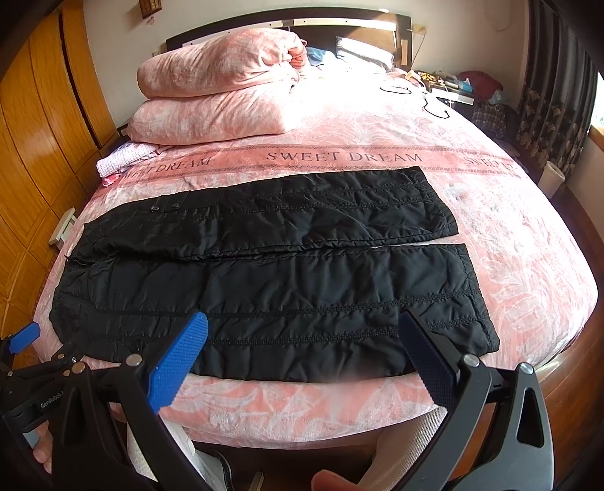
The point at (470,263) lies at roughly 31.8 centimetres from the camera.
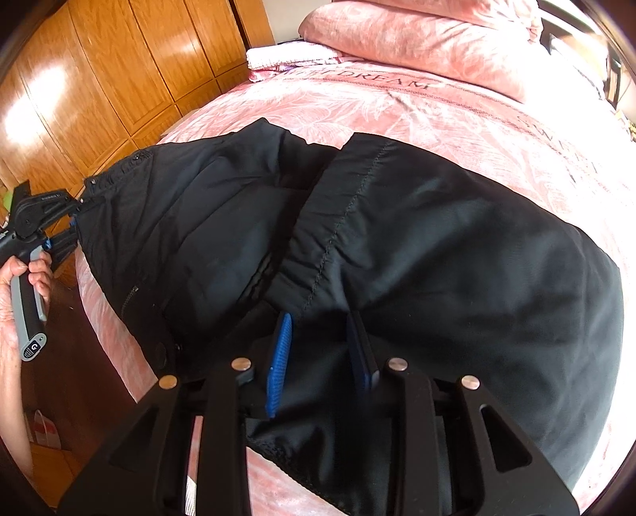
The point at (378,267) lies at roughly 11.7 centimetres from the camera.
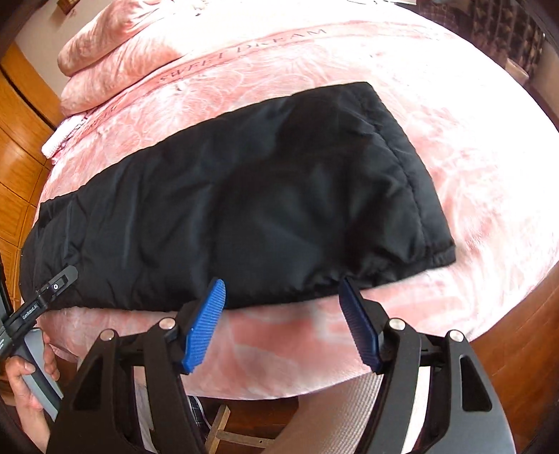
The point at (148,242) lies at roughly 17.3 centimetres from the camera.
